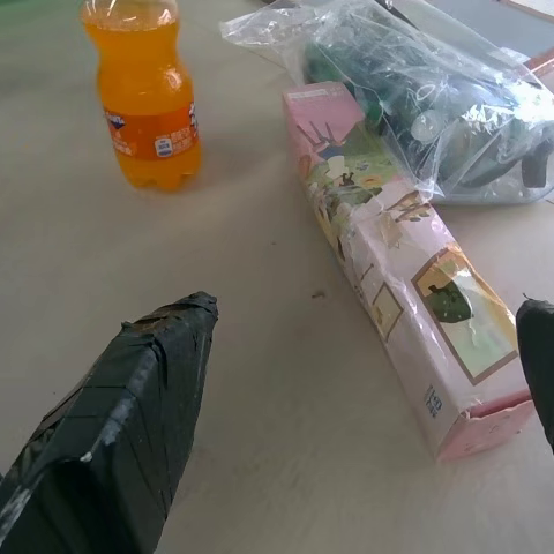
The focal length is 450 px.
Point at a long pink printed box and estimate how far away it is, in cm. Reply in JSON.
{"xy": [447, 329], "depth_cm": 19.2}
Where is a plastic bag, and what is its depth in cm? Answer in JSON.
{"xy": [478, 133], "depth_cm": 26.9}
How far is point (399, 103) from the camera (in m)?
0.273
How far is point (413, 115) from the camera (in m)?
0.268
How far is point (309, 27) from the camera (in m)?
0.338
